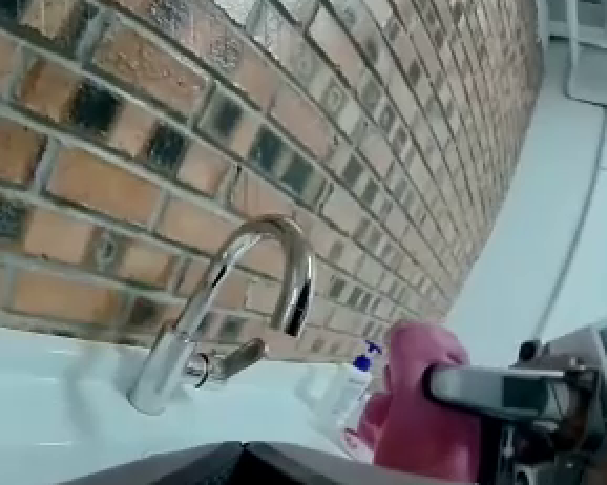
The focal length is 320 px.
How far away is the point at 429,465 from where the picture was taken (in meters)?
0.17

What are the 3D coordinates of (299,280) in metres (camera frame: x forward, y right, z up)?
(0.217, -0.002, -0.026)

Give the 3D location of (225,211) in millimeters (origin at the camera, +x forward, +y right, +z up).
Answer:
(379, -93, 40)

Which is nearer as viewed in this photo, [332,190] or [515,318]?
[332,190]

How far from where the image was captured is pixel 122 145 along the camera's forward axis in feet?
0.87

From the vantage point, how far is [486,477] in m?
0.21

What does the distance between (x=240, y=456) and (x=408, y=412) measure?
143 millimetres

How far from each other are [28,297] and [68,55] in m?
0.23

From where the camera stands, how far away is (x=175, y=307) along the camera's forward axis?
0.37 metres

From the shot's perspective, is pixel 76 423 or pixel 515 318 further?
pixel 515 318

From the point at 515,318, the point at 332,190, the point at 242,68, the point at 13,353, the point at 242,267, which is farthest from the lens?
the point at 515,318

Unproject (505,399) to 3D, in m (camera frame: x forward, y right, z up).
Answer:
(0.180, 0.134, -0.095)

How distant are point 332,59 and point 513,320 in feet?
4.29

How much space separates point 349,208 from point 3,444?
22.15 inches

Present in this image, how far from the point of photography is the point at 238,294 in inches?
17.48

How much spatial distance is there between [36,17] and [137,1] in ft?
0.30

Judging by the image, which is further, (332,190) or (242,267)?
(332,190)

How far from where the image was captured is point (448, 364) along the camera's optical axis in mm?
198

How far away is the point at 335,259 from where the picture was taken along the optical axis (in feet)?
1.91

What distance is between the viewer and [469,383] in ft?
0.62

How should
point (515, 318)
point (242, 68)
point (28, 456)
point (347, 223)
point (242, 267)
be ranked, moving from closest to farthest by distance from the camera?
point (28, 456) → point (242, 68) → point (242, 267) → point (347, 223) → point (515, 318)

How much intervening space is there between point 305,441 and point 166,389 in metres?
0.26

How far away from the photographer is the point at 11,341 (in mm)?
220
